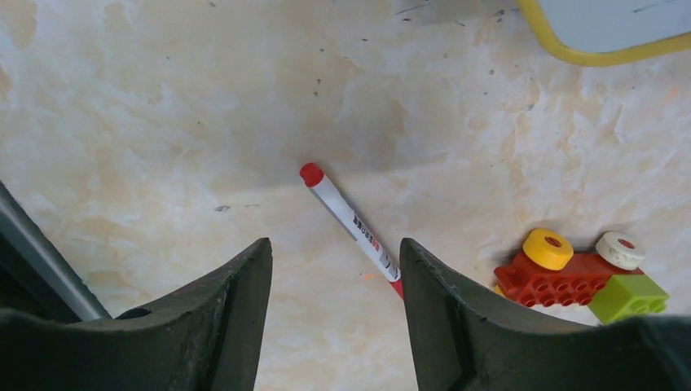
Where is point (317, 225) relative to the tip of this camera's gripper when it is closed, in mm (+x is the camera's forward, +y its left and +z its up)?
(50, 12, 5)

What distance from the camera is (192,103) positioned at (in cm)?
14.7

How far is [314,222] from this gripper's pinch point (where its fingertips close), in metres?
0.051

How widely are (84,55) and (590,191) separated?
0.905ft

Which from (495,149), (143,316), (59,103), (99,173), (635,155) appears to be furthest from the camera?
(635,155)

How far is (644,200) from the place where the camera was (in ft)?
0.790

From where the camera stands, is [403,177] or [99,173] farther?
[403,177]

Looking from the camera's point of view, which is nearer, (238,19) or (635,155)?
(238,19)

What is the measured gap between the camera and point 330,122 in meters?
0.163

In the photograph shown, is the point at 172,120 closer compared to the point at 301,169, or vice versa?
the point at 172,120

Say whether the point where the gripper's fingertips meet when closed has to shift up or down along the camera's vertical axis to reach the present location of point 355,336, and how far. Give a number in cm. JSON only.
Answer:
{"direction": "down", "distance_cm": 8.8}

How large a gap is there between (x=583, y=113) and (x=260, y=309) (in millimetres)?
189

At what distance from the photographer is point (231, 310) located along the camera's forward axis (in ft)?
0.295

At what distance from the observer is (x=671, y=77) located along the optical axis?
0.601ft

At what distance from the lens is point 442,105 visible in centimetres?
16.8

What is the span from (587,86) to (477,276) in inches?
5.56

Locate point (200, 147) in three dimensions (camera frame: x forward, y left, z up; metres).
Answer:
(0.159, 0.066, 0.023)

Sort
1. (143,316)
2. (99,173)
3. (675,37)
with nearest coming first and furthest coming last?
(143,316) < (675,37) < (99,173)

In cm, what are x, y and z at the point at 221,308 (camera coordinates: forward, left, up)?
(8.3, 2.9, -2.6)

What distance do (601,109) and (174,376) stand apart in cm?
22.4

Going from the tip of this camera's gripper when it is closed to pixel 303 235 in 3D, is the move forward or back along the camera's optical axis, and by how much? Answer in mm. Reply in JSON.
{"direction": "forward", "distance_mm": 53}

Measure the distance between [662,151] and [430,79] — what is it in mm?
169

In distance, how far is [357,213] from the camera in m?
0.200

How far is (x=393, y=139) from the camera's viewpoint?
6.89 inches

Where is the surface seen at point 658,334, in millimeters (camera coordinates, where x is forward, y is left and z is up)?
(32, -29, -13)

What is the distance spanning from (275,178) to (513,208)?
0.488ft

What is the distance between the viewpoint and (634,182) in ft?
0.746
